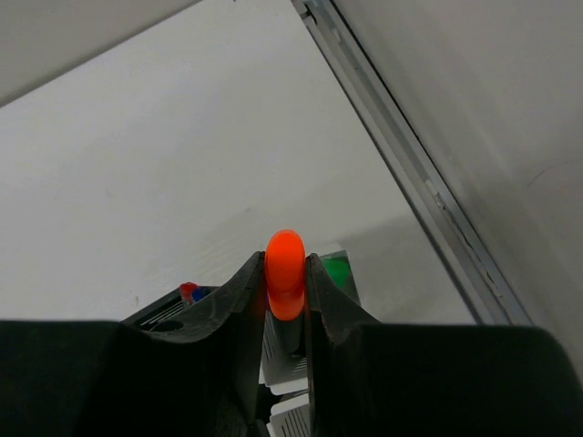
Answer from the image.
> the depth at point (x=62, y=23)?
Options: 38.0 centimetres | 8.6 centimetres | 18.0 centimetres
38.0 centimetres
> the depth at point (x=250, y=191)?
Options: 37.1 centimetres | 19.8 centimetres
37.1 centimetres
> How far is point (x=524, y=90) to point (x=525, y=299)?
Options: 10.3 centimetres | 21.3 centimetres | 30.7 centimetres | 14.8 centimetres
21.3 centimetres
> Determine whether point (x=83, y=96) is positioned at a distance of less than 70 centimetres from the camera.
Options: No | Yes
Yes
